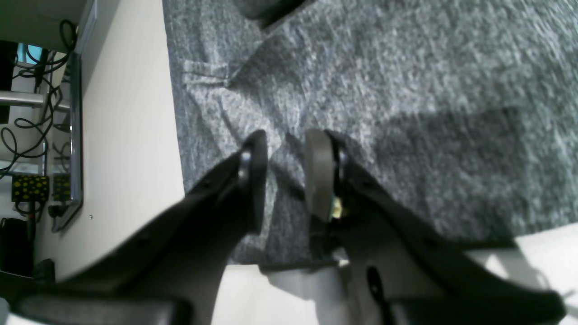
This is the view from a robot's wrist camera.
How far back from the lens is pixel 93,313? Answer: 4.0 cm
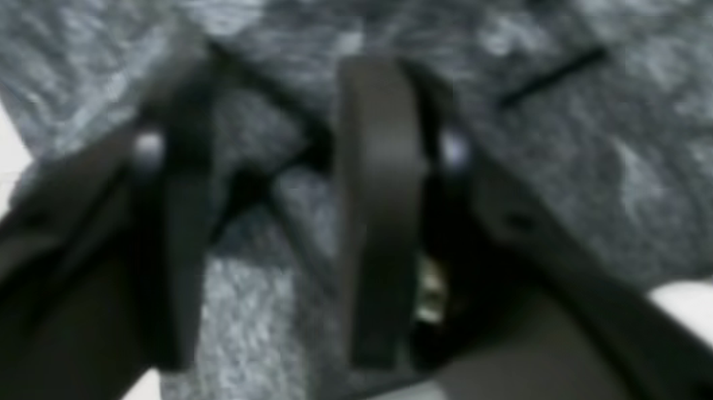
How far back from the lens is pixel 644,218? Answer: 14.8 cm
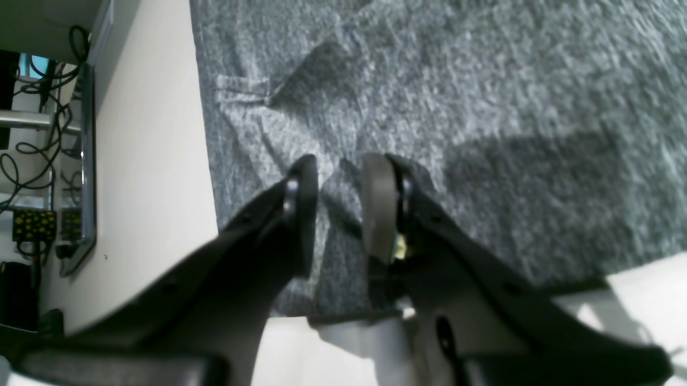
How far back from the lens is pixel 497,296? Answer: 5.8 cm
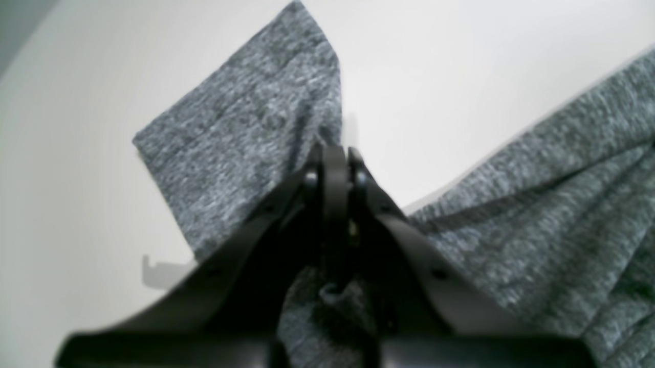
How far back from the lens is pixel 160,194? Answer: 13.8 cm
